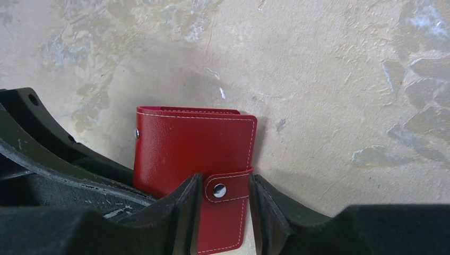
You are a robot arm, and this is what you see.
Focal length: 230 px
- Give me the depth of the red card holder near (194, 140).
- That's 146 millimetres.
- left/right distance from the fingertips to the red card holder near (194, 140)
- 20 millimetres left, approximately.
